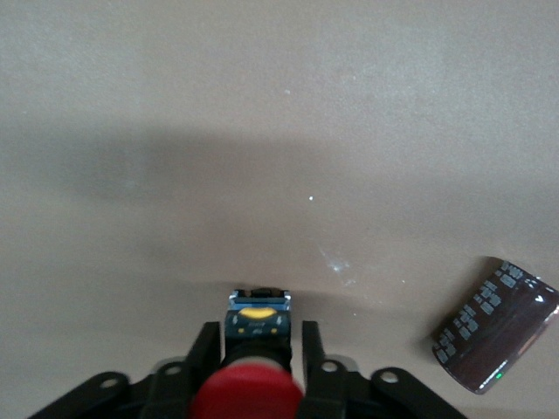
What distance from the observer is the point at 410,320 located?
0.595ft

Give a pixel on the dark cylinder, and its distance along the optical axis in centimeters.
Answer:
(497, 326), 15.7 centimeters

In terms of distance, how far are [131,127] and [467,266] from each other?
0.18 metres

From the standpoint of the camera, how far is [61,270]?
0.582 ft

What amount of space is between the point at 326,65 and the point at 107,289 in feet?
0.52

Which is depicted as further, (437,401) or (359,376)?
(359,376)

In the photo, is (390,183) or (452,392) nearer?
(390,183)

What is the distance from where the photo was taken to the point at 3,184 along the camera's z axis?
167mm

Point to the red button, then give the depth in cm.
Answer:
(246, 395), 11.1 cm

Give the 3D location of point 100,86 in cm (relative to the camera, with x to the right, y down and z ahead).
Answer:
(-8.4, -5.8, 15.5)

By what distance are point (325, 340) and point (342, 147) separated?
0.10m

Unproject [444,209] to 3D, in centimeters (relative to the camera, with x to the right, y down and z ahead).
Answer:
(8.0, -0.2, 16.6)

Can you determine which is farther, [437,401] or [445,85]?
[445,85]

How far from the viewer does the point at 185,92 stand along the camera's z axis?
6.09 inches

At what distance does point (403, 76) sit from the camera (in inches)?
5.97

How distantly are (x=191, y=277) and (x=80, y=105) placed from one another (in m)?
0.10

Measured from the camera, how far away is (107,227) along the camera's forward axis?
17.1 cm

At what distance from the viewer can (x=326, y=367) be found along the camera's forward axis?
0.378 feet

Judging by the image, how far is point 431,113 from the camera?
0.509ft
